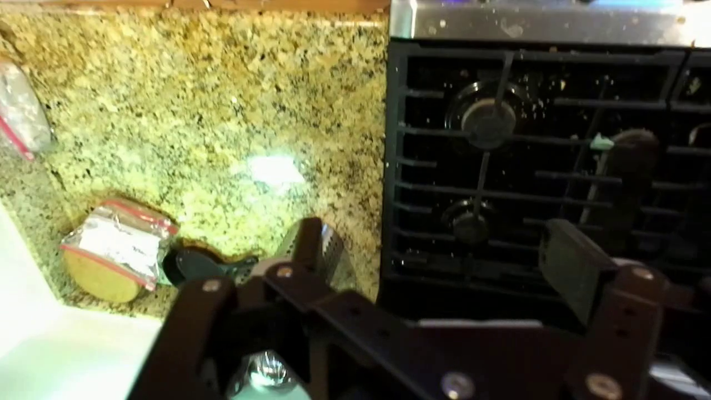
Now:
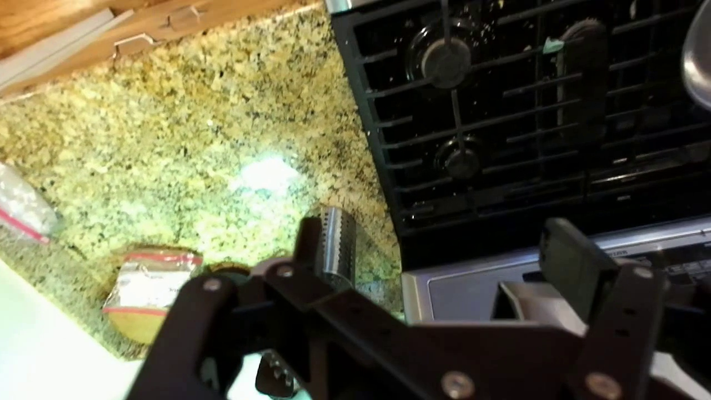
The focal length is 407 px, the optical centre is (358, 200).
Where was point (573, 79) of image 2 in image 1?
[610, 182]
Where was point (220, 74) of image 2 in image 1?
[261, 57]
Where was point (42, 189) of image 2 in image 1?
[47, 106]
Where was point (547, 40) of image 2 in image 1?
[598, 136]
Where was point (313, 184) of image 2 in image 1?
[314, 195]
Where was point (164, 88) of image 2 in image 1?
[201, 51]
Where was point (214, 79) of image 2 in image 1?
[253, 60]
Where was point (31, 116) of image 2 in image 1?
[62, 33]
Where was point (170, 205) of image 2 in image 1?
[166, 166]
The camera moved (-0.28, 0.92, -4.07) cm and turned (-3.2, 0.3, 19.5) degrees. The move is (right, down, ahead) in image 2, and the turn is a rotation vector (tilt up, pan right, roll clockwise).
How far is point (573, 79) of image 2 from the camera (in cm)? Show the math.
Match in image 1: (610, 182)
Lens distortion: small
Without the rotation = (610, 182) rotated by (3.2, -0.3, -19.5) degrees = (585, 76)
Shift in x = 585 - 573 = 12 px
Pixels from centre = 585 - 358 = 227 px
Depth = (focal length * move right - pixels from centre * move ahead) / shift = (407 * (-0.28) - 227 * (-4.07)) / 12 = (-113.96 - (-923.89)) / 12 = 809.93 / 12 = 67.5 cm
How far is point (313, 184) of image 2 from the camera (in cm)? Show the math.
Match in image 1: (314, 195)
Lens distortion: small
Without the rotation = (314, 195) rotated by (3.2, -0.3, -19.5) degrees = (309, 188)
Shift in x = 309 - 313 = -4 px, too small to triangulate
Estimated depth ~ 80.3 cm
